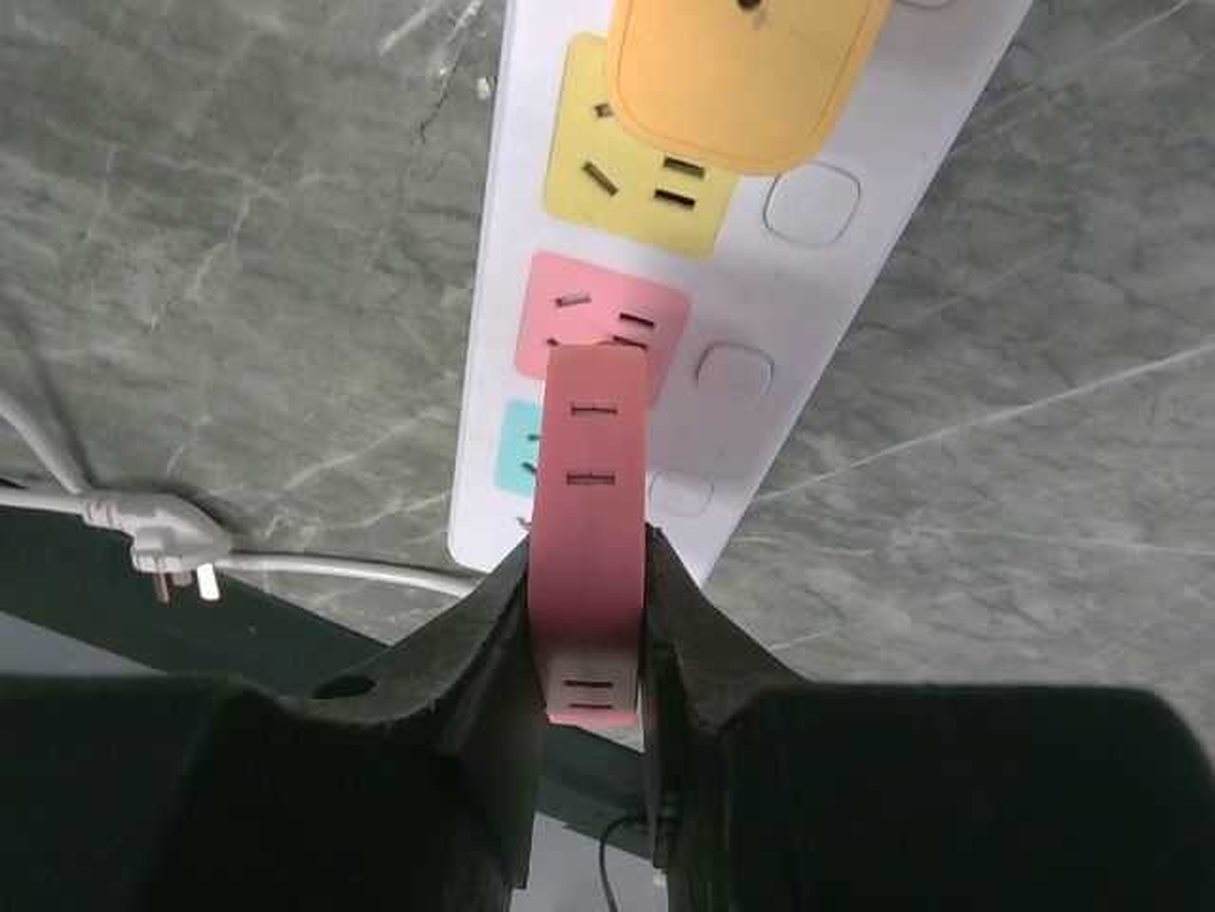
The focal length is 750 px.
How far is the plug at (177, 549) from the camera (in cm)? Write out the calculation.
Physical span ≈ 5.3 cm
Endpoints: (125, 494), (219, 593)
Span in pixels = √((219 − 125)² + (593 − 494)²) = 137 px
Depth = focal length × physical span ÷ span in pixels = 750 × 5.3 ÷ 137 = 29.0 cm
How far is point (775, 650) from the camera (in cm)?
29.5
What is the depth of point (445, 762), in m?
0.071
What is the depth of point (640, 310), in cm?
15.7
